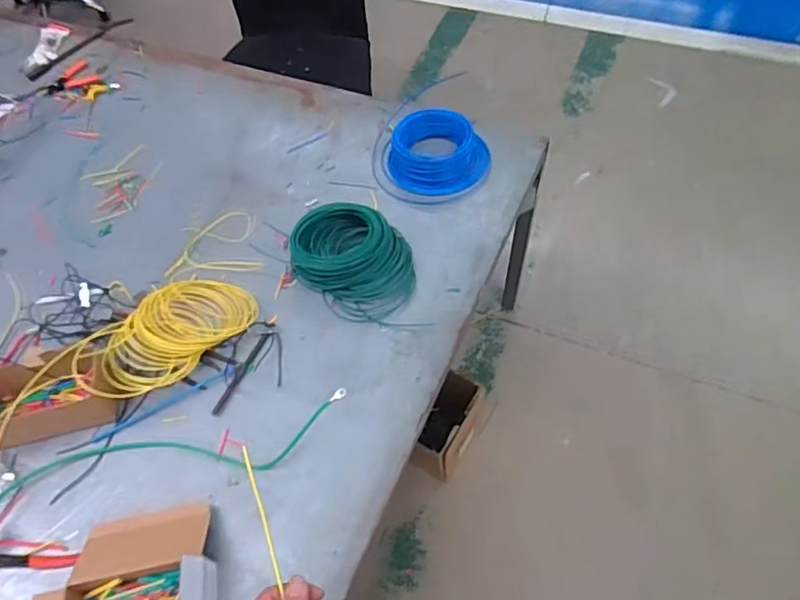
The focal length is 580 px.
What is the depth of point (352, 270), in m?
1.069
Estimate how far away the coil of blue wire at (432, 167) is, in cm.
124.9
